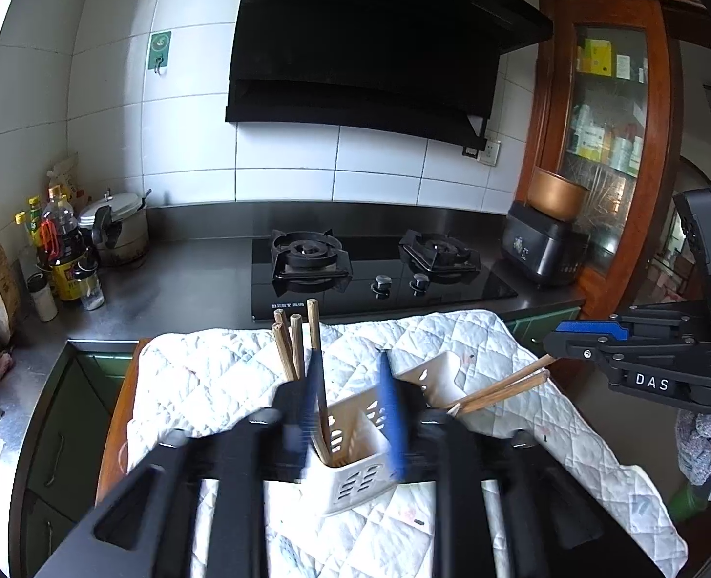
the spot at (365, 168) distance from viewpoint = 39.0 inches
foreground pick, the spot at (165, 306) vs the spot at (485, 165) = The spot at (165, 306)
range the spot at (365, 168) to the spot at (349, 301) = 20.9 inches
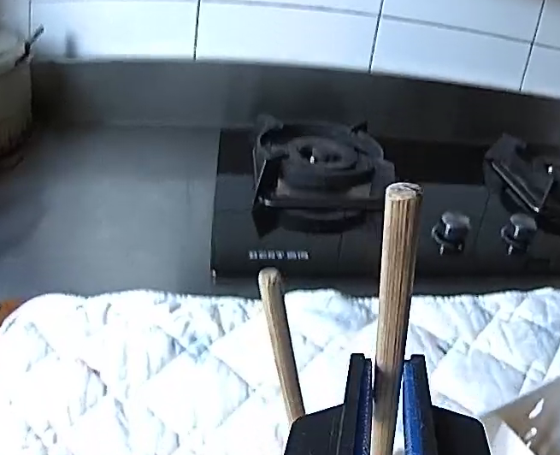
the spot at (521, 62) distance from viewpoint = 38.3 inches
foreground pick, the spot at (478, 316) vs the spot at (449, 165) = The spot at (478, 316)
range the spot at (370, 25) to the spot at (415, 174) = 12.0 inches
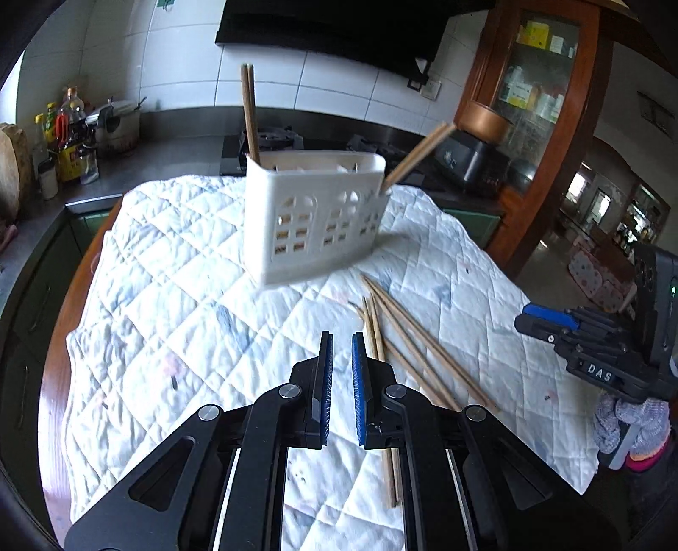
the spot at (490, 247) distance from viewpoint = 44.1 inches
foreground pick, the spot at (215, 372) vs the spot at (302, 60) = The spot at (215, 372)
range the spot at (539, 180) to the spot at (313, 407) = 48.4 inches
